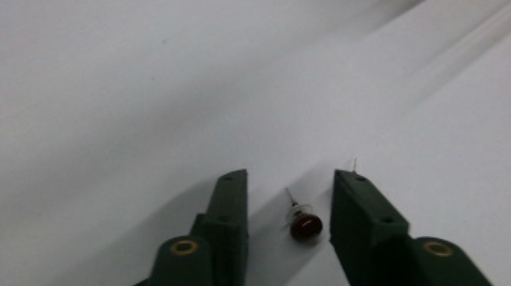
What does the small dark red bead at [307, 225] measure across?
1.2 centimetres
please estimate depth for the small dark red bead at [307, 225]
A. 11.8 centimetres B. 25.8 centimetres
A.
